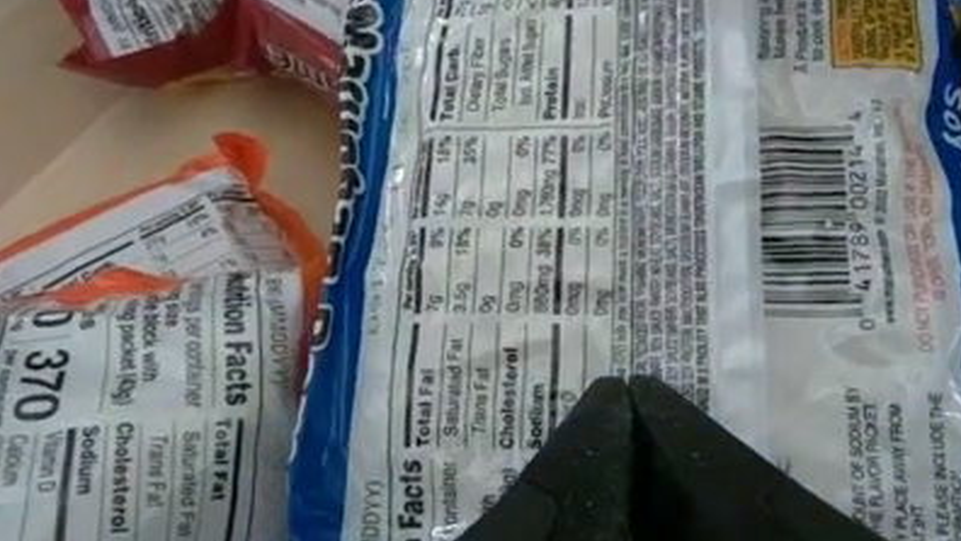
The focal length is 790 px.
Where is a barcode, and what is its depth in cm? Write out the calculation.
Position in the image: (809, 287)
Edge pixels: (764, 223), (851, 221)
Size in pixels = √((851 - 764)² + (223 - 221)²) = 87 px
Actual size ≈ 1.4 cm
Distance = focal length × actual size / size in pixels = 790 × 1.4 / 87 = 12.7 cm
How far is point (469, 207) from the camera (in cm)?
13.4
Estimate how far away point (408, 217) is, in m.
0.135
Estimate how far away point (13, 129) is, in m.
0.214
